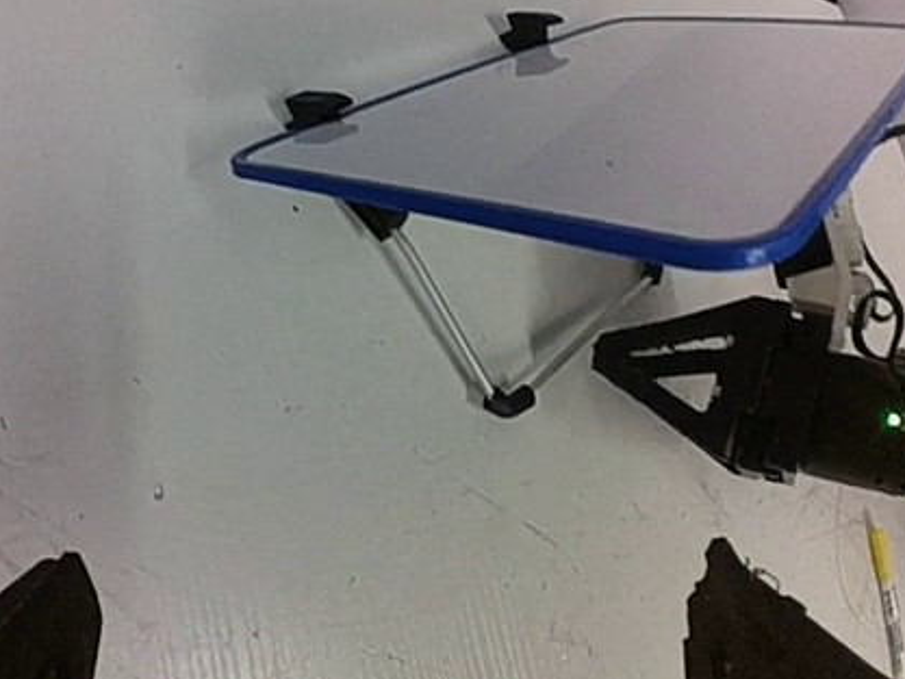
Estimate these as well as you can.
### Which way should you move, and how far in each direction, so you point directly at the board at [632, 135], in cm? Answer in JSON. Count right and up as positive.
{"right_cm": 7.2, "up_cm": 1.9}

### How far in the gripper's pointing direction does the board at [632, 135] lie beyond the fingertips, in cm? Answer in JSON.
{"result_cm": 14.9}

